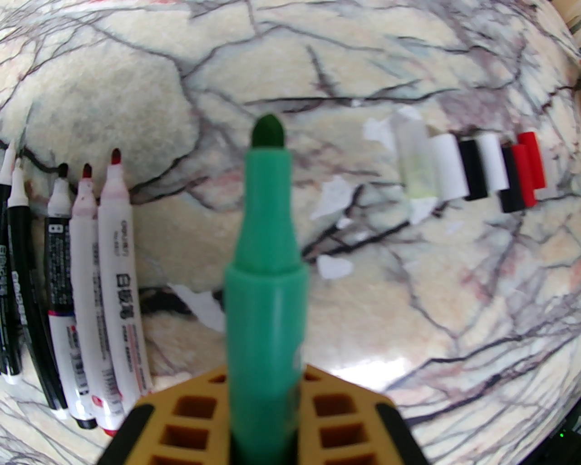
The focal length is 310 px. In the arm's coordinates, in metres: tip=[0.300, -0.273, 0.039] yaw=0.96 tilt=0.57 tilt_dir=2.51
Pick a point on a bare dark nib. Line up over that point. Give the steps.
Bare dark nib: at (267, 133)
Where the gripper would land: (248, 363)
Error right in the picture: about 0.003 m
Error up in the picture: about 0.056 m
Picture right, in the arm's axes = (cos(yaw), sin(yaw)) = (cos(0.96), sin(0.96)) = (0.574, 0.819)
Picture up, in the arm's axes = (-sin(yaw), cos(yaw)) = (-0.819, 0.574)
Move = error right * picture right + error up * picture up = 0.003 * (0.574, 0.819) + 0.056 * (-0.819, 0.574) = (-0.044, 0.035) m
New position = tip + move = (0.300, -0.273) + (-0.044, 0.035) = (0.256, -0.238) m
Distance to move = sqrt((-0.044)^2 + 0.035^2) = 0.056 m
Lined up before the move (within 0.02 m)? 0.056 >= 0.02, so no
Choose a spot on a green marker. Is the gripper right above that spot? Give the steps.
Green marker: at (267, 276)
Where the gripper would land: (248, 363)
Error right in the picture: about 0.003 m
Error up in the picture: about 0.033 m
Picture right, in the arm's axes = (cos(yaw), sin(yaw)) = (cos(0.96), sin(0.96)) = (0.574, 0.819)
Picture up, in the arm's axes = (-sin(yaw), cos(yaw)) = (-0.819, 0.574)
Move = error right * picture right + error up * picture up = 0.003 * (0.574, 0.819) + 0.033 * (-0.819, 0.574) = (-0.025, 0.021) m
New position = tip + move = (0.300, -0.273) + (-0.025, 0.021) = (0.275, -0.252) m
Distance to move = sqrt((-0.025)^2 + 0.021^2) = 0.033 m
Lined up (within 0.02 m)? 0.033 >= 0.02, so no
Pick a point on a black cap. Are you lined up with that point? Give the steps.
Black cap: at (83, 423)
Where the gripper would land: (248, 363)
Error right in the picture: about -0.083 m
Error up in the picture: about -0.052 m
Picture right, in the arm's axes = (cos(yaw), sin(yaw)) = (cos(0.96), sin(0.96)) = (0.574, 0.819)
Picture up, in the arm's axes = (-sin(yaw), cos(yaw)) = (-0.819, 0.574)
Move = error right * picture right + error up * picture up = -0.083 * (0.574, 0.819) + (-0.052) * (-0.819, 0.574) = (-0.005, -0.098) m
New position = tip + move = (0.300, -0.273) + (-0.005, -0.098) = (0.295, -0.371) m
Distance to move = sqrt((-0.005)^2 + (-0.098)^2) = 0.098 m
Lined up (within 0.02 m)? 0.098 >= 0.02, so no
